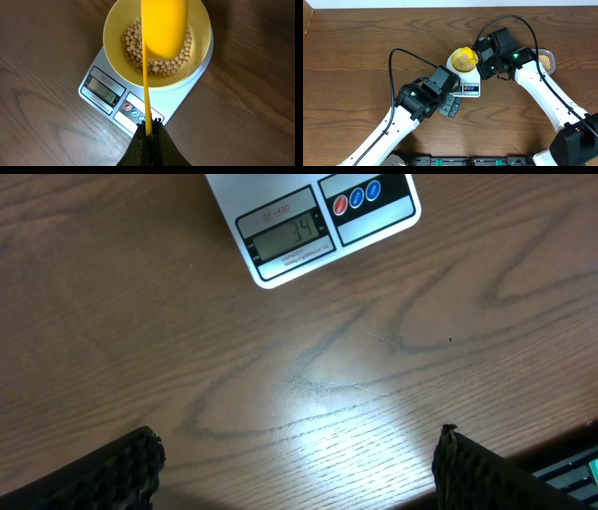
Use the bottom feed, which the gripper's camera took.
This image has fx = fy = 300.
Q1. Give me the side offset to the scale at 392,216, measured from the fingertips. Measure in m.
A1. Right 0.076 metres

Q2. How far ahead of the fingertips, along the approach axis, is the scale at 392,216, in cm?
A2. Roughly 19.8 centimetres

